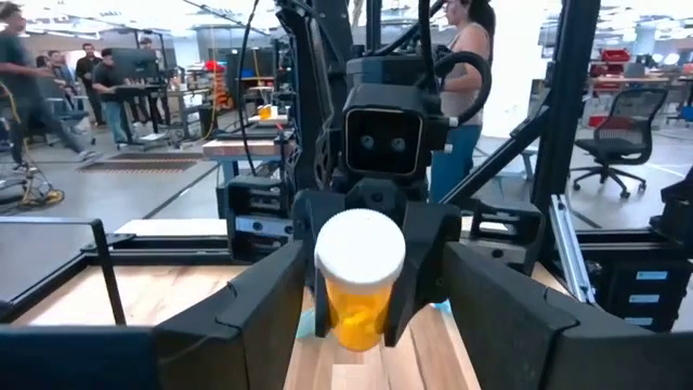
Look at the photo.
> Which way and how far, on each of its three axes, should the hand travel to reach the white cap @ <360, 243>?
0.007 m left, then 0.008 m up, then 0.004 m back
